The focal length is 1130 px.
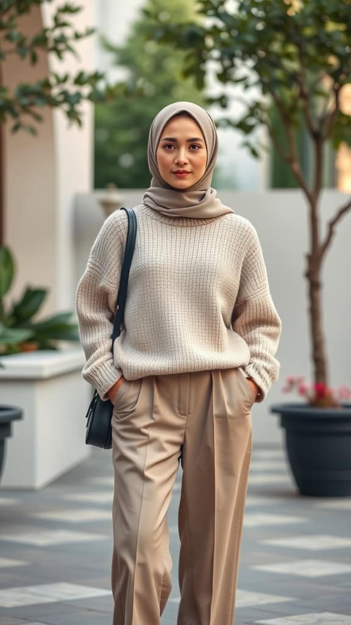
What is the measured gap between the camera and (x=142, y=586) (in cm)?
312

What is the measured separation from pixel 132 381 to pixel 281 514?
374 cm

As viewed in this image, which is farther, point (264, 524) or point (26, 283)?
point (26, 283)

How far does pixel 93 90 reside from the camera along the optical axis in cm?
772

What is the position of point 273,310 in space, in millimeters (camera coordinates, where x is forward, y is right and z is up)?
(3518, 305, 7)

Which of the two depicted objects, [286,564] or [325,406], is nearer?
[286,564]

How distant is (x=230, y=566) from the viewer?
3.37 m

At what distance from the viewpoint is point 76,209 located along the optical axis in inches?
429

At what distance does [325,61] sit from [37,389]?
2995 mm

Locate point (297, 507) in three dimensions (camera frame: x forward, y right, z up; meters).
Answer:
(7.12, 0.77, -1.23)

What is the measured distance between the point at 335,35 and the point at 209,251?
13.9ft

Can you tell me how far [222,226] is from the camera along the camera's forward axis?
3.40 metres

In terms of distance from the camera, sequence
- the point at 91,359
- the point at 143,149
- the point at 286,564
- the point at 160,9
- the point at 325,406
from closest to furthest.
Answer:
the point at 91,359
the point at 286,564
the point at 325,406
the point at 160,9
the point at 143,149

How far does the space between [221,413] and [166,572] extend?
482 mm

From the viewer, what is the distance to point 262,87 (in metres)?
7.74

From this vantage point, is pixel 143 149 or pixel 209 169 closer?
pixel 209 169

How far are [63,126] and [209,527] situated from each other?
740 centimetres

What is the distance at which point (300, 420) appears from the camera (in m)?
7.41

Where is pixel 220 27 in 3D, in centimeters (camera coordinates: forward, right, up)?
(757, 30, 191)

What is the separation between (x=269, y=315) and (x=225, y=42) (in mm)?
4270

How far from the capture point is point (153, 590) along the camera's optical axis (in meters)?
3.13

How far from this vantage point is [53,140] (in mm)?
10039

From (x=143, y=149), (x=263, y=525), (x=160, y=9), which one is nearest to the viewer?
(x=263, y=525)
